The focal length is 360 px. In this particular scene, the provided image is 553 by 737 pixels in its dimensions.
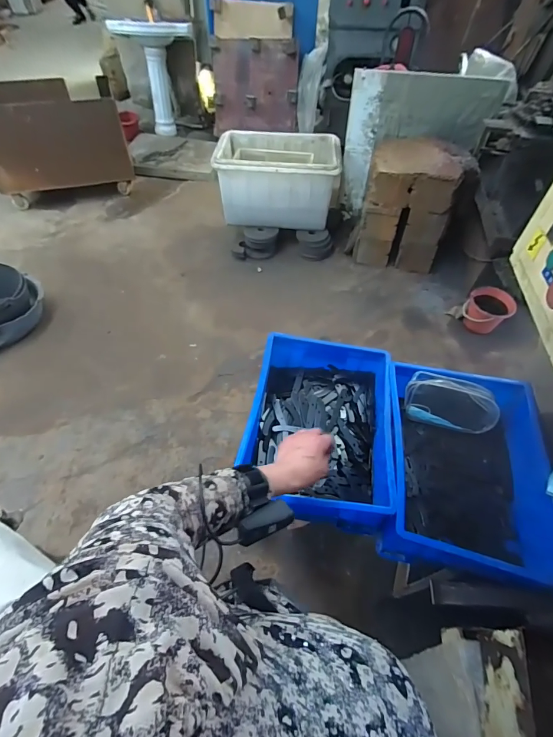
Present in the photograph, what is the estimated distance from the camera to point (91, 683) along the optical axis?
119mm

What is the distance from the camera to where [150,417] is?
168.1cm

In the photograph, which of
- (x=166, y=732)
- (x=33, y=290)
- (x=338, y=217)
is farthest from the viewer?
(x=338, y=217)

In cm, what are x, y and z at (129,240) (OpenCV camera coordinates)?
(-98.4, -85.7, 246.7)

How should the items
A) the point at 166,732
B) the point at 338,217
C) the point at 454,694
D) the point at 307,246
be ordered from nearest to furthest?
the point at 166,732 → the point at 454,694 → the point at 307,246 → the point at 338,217

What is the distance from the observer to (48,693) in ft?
0.358

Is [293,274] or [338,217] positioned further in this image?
[338,217]

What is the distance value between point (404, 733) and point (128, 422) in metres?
1.619

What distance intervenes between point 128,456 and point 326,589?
3.101ft

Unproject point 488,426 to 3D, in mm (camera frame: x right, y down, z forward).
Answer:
(498, 137, 841)

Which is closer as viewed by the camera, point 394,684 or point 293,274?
point 394,684

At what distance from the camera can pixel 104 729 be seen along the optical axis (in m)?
0.105

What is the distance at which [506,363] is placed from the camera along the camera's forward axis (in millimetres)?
1890

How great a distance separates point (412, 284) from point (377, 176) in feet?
2.235

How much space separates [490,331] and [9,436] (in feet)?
7.874

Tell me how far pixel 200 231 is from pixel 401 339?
5.012ft

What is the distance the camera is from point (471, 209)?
2.091m

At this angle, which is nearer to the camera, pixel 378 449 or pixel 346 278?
pixel 378 449

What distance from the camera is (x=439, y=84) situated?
1953 millimetres

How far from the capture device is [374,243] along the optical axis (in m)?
2.243

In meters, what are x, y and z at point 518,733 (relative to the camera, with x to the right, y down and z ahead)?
(0.294, 0.445, 0.421)

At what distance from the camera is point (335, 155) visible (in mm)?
2107

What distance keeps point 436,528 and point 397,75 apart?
90.21 inches
